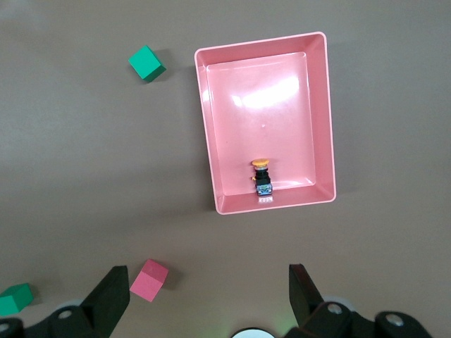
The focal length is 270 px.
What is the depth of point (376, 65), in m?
0.581
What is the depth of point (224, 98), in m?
0.605
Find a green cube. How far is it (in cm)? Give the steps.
Position in the image: (144, 61)
Endpoints: (137, 73), (156, 56)
Span in the image = sqrt((156 - 137)^2 + (73 - 56)^2) = 25 px
Real span: about 5.2 cm
Distance = focal length * real span / span in the image = 270 * 5.2 / 25 = 56.2 cm
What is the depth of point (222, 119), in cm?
61.5
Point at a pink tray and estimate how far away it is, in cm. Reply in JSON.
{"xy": [265, 98], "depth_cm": 60.2}
